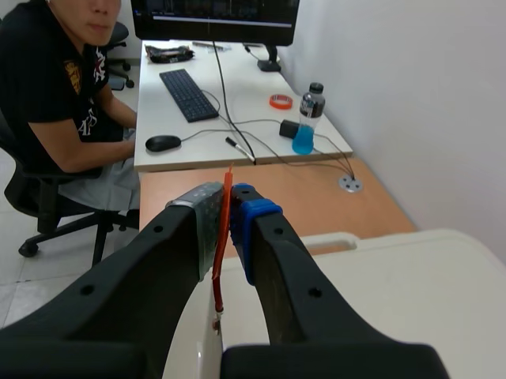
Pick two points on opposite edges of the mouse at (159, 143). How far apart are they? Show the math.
Actual size ≈ 10.1 cm
Endpoints: (145, 145), (180, 141)
Size in pixels = √((180 − 145)² + (145 − 141)²) = 35 px
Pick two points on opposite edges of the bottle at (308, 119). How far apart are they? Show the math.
Actual size ≈ 22.2 cm
Endpoints: (300, 153), (318, 83)
Size in pixels = √((318 − 300)² + (153 − 83)²) = 72 px
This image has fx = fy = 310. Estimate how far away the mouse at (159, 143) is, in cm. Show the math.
Depth = focal length × actual size ÷ size in pixels = 310 × 10.1 ÷ 35 = 89.5 cm
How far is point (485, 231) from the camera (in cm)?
62.8
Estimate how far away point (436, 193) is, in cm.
73.9
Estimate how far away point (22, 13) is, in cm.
73.5
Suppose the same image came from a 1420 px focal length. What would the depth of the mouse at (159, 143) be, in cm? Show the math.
Depth = focal length × actual size ÷ size in pixels = 1420 × 10.1 ÷ 35 = 409.8 cm
